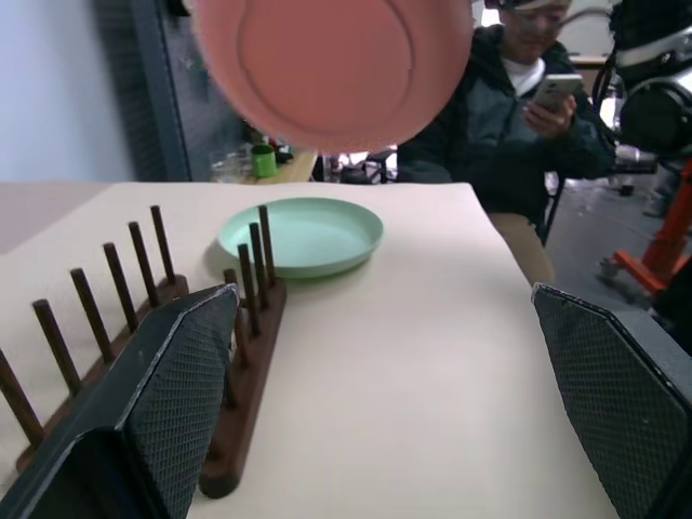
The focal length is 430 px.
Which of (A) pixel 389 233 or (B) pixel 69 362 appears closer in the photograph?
(B) pixel 69 362

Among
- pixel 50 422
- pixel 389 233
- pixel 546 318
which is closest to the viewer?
pixel 546 318

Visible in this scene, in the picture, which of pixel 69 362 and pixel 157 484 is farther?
pixel 69 362

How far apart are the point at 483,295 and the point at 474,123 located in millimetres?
730

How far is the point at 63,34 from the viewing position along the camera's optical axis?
886 mm

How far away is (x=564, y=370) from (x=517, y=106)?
3.425ft

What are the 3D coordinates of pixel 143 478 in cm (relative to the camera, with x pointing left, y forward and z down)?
(2.8, 6.0, 3.0)

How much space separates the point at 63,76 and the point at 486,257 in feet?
3.116

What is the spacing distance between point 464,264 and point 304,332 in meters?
0.199

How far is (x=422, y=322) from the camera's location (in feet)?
1.222

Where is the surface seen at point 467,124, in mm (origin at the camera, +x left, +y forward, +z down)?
(-293, 1024, -331)

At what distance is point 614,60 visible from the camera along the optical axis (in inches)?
14.15

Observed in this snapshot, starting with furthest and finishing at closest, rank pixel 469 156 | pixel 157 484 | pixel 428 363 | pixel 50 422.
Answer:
pixel 469 156, pixel 428 363, pixel 50 422, pixel 157 484

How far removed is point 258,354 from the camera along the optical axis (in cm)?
32.1

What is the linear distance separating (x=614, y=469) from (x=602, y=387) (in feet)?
0.044

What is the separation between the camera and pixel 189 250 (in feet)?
1.597

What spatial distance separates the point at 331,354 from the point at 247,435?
95mm

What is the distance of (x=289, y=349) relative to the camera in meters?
0.340

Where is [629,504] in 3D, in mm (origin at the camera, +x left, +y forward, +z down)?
(-46, 68, 39)

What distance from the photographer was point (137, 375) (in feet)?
0.205

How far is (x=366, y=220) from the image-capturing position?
53.4 cm

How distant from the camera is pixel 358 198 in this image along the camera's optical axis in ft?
2.077

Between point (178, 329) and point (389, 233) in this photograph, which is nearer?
point (178, 329)
